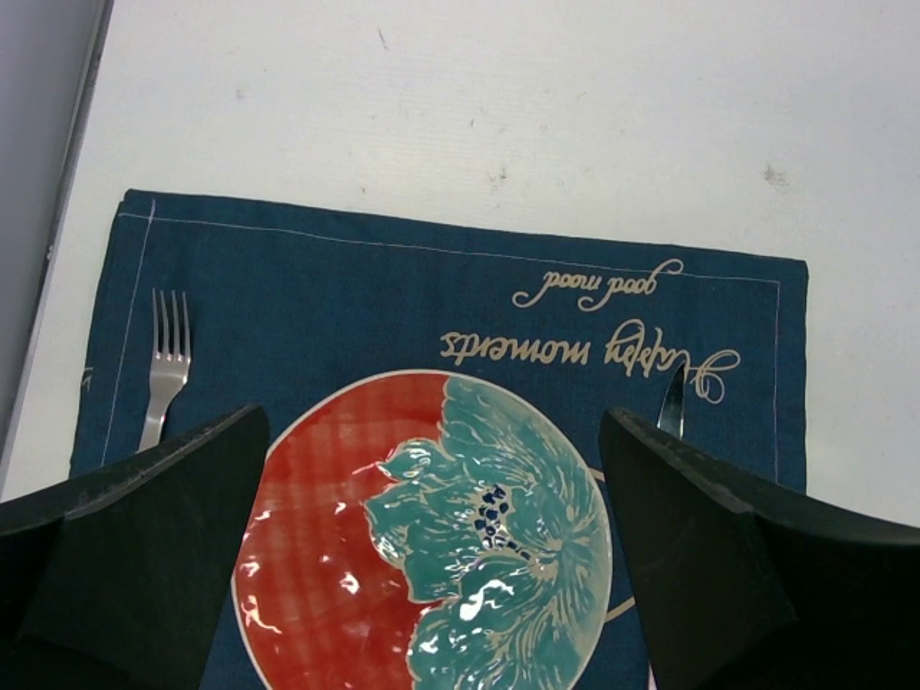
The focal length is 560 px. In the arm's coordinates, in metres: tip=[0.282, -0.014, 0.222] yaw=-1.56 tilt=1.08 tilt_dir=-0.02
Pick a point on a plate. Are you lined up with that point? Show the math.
Plate: pixel (434, 413)
Spot straight below the gripper: (426, 446)
Offset right in the image ≈ 0.004 m
Offset up in the image ≈ 0.019 m
Image right, in the arm's axes = (cos(yaw), sin(yaw)) = (cos(-1.56), sin(-1.56)) = (0.011, -1.000)
Image up, in the arm's axes = (-sin(yaw), cos(yaw)) = (1.000, 0.011)
Move = offset right × image right + offset up × image up = 0.004 × (0.011, -1.000) + 0.019 × (1.000, 0.011) = (0.019, -0.004) m
Target = tip + move = (0.282, -0.014) + (0.019, -0.004) = (0.301, -0.018) m
Distance to move = √(0.019² + (-0.004)²) = 0.019 m
Lined up (within 0.02 m)? 0.019 < 0.02, so yes
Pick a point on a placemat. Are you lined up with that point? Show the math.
Placemat: pixel (360, 273)
Spot straight below the gripper: (426, 446)
Offset right in the image ≈ -0.045 m
Offset up in the image ≈ 0.110 m
Image right, in the arm's axes = (cos(yaw), sin(yaw)) = (cos(-1.56), sin(-1.56)) = (0.011, -1.000)
Image up, in the arm's axes = (-sin(yaw), cos(yaw)) = (1.000, 0.011)
Move = offset right × image right + offset up × image up = -0.045 × (0.011, -1.000) + 0.110 × (1.000, 0.011) = (0.110, 0.046) m
Target = tip + move = (0.282, -0.014) + (0.110, 0.046) = (0.392, 0.032) m
Distance to move = √(0.110² + 0.046²) = 0.119 m
Lined up (within 0.02 m)? 0.119 ≥ 0.02, so no
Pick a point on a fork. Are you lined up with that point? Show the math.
Fork: pixel (166, 367)
Spot straight below the gripper: (426, 446)
Offset right in the image ≈ -0.164 m
Offset up in the image ≈ 0.048 m
Image right, in the arm's axes = (cos(yaw), sin(yaw)) = (cos(-1.56), sin(-1.56)) = (0.011, -1.000)
Image up, in the arm's axes = (-sin(yaw), cos(yaw)) = (1.000, 0.011)
Move = offset right × image right + offset up × image up = -0.164 × (0.011, -1.000) + 0.048 × (1.000, 0.011) = (0.046, 0.165) m
Target = tip + move = (0.282, -0.014) + (0.046, 0.165) = (0.328, 0.151) m
Distance to move = √(0.046² + 0.165²) = 0.171 m
Lined up (within 0.02 m)? 0.171 ≥ 0.02, so no
